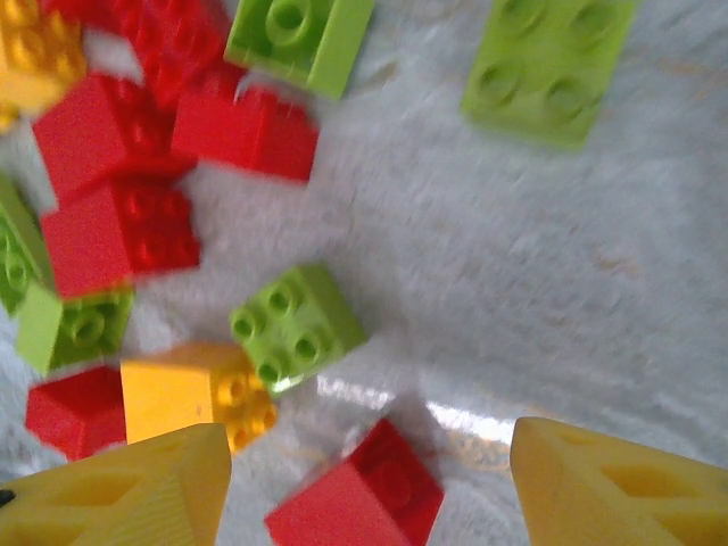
Does the green brick @ (297, 327) measure less than 2 centimetres from side to side? True or false?
False.
Judging from the image, how far is the green brick @ (297, 327) from the lime brick @ (547, 57) (cm)?
10 centimetres.
camera to the green brick @ (297, 327) distance pls
I need it in cm.
14 centimetres.
